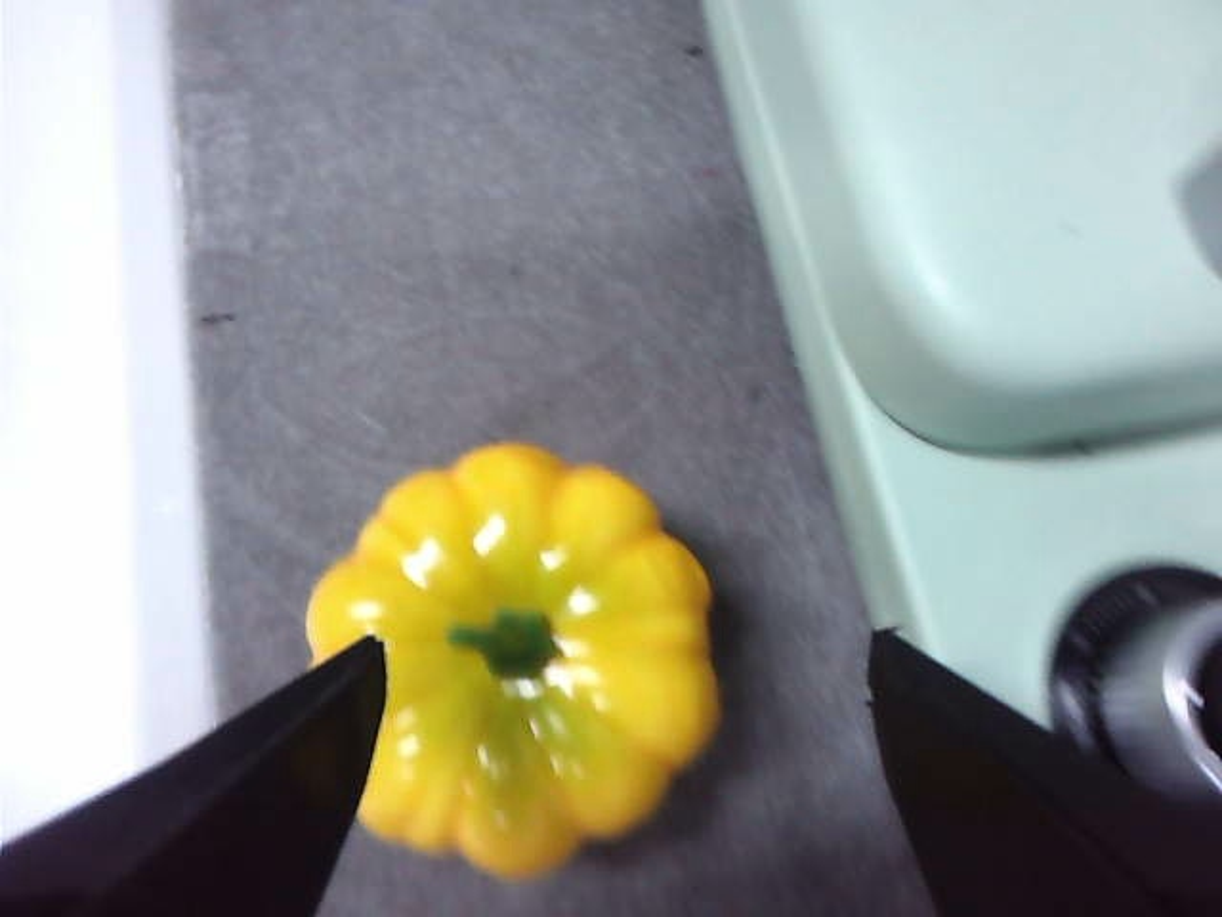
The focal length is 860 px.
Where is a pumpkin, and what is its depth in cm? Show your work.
Location: (512, 650)
Endpoints: (464, 457), (577, 846)
Span in pixels = √((577 − 464)² + (846 − 457)²) = 405 px
Physical span ≈ 7.5 cm
Distance = focal length × physical span ÷ span in pixels = 860 × 7.5 ÷ 405 = 15.9 cm
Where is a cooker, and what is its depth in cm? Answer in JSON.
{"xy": [1140, 679], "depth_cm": 13.9}
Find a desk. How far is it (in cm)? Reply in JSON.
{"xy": [478, 249], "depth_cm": 23.9}
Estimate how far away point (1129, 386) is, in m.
0.144
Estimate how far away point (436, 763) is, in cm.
14.8
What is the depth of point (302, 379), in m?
0.225
